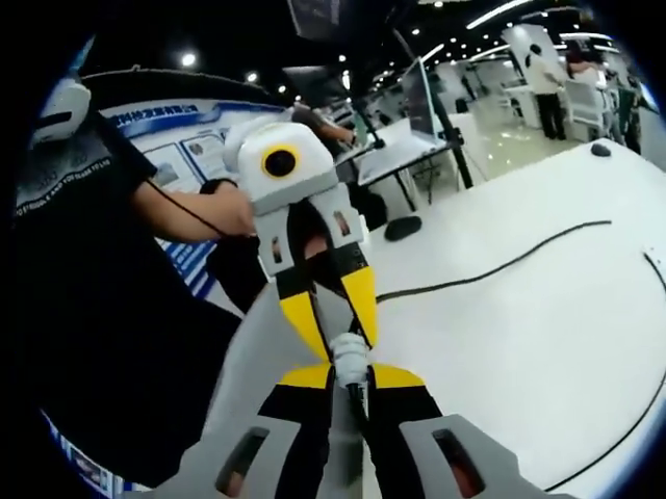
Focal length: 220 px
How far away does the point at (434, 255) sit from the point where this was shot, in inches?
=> The depth is 16.3 inches.
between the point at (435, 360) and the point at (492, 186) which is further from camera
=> The more distant is the point at (492, 186).
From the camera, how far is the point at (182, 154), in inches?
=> About 51.7 inches.
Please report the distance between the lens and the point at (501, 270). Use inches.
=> The point at (501, 270) sits about 11.7 inches away.
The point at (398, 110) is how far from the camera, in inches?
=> 167.5 inches or so.
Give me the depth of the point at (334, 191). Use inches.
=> Approximately 6.4 inches.
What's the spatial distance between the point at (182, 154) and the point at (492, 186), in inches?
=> Looks like 80.3 inches.
